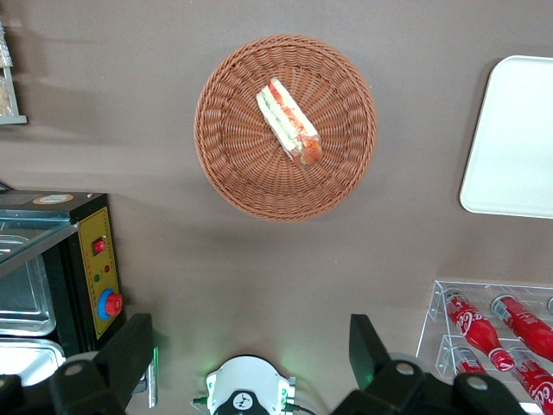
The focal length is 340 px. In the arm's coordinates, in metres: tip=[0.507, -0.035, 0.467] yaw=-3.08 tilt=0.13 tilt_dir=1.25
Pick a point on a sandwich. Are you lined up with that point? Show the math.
Sandwich: at (289, 121)
Spot straight below the gripper: (282, 169)
Gap right in the image ≈ 0.013 m
Gap up in the image ≈ 0.085 m
Image right, in the arm's axes = (cos(yaw), sin(yaw)) = (cos(-3.08), sin(-3.08)) = (-0.998, -0.062)
Image up, in the arm's axes = (-sin(yaw), cos(yaw)) = (0.062, -0.998)
Move = gap right * image right + gap up * image up = 0.013 * (-0.998, -0.062) + 0.085 * (0.062, -0.998) = (-0.008, -0.086) m
New position = tip + move = (0.507, -0.035) + (-0.008, -0.086) = (0.499, -0.121) m
Length of the move = sqrt((-0.008)^2 + (-0.086)^2) = 0.086 m
Lined up (within 0.02 m)? 0.086 >= 0.02, so no
